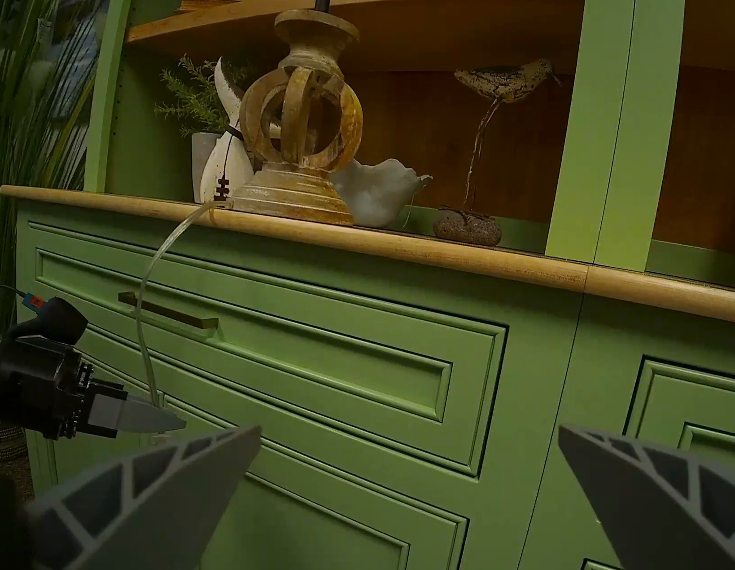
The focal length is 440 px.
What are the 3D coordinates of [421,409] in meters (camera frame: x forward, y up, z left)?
(0.382, -0.111, -0.047)

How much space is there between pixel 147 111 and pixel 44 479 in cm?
75.5

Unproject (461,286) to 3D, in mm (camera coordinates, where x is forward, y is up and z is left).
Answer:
(355, 0, -76)

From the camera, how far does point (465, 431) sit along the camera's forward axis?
14.22 inches

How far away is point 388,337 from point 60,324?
0.944 feet

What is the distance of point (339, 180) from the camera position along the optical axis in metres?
0.602

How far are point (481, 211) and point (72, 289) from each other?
2.207 feet

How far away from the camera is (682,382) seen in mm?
277

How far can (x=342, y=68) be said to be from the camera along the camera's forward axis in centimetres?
84.3

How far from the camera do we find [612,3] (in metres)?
0.401

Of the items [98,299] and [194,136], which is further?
[194,136]

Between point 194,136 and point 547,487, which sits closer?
point 547,487

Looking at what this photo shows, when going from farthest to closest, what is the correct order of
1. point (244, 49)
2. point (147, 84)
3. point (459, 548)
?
point (147, 84)
point (244, 49)
point (459, 548)

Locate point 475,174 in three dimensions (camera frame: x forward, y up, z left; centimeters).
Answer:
(76.4, 19.8, -18.8)

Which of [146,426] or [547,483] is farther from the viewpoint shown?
[146,426]

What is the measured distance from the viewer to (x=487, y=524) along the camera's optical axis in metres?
0.354

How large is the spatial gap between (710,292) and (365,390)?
11.55 inches

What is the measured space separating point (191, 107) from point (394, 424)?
2.291ft

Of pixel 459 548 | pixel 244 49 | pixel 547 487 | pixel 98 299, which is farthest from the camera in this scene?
pixel 244 49

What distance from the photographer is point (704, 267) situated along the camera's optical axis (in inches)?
23.62

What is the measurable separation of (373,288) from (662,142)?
1.039 ft

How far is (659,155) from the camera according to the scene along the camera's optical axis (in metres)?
0.388

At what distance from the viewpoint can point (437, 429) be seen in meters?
0.374
